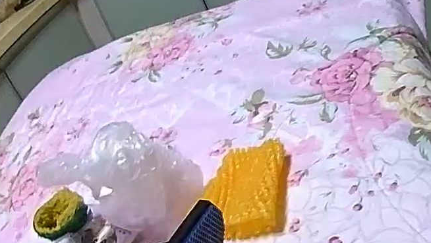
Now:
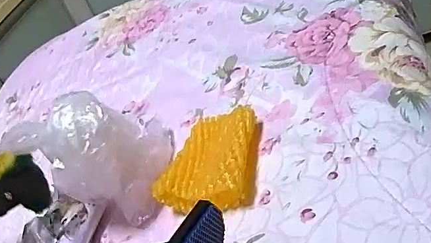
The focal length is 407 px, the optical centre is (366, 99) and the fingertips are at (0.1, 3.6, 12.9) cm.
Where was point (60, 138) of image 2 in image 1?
[110, 166]
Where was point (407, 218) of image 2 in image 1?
out of view
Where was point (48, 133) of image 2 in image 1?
[94, 161]
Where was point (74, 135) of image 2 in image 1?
[125, 162]
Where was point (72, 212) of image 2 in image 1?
[104, 233]
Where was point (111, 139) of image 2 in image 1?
[157, 166]
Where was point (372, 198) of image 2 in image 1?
[393, 228]
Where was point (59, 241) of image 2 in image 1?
out of view
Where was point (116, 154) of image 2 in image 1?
[162, 181]
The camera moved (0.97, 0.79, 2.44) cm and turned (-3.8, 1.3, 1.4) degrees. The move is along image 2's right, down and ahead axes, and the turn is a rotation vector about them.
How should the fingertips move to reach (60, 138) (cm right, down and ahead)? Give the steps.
In image 1: (110, 166)
Lens distortion: too large to triangulate
Depth by eye ~ 19.1 cm
Right of the camera ~ -18.2 cm
Down from the camera ~ 2.3 cm
Offset = (right, down, depth) - fingertips = (-18.2, 2.3, 19.1) - (0.1, 3.6, 12.9) = (-18.3, -1.3, 6.2) cm
Would the fingertips close on that exact spot? no
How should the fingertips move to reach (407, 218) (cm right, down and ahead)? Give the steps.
In image 1: out of view, so can't triangulate
Depth by eye ~ 20.0 cm
Right of the camera ~ 2.1 cm
Down from the camera ~ 6.0 cm
Offset = (right, down, depth) - fingertips = (2.1, 6.0, 20.0) - (0.1, 3.6, 12.9) = (2.0, 2.4, 7.1) cm
Would the fingertips close on that exact spot? no
